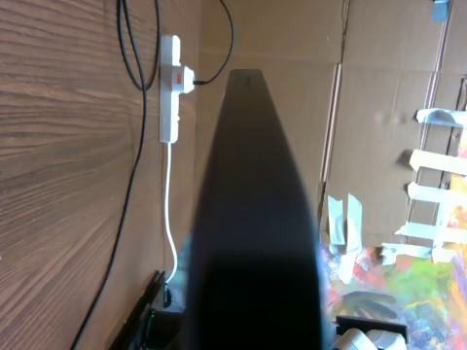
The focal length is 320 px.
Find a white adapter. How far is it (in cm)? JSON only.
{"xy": [176, 73], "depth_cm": 59.1}
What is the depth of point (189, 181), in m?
0.992
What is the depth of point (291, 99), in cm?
100.0
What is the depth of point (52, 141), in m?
0.293
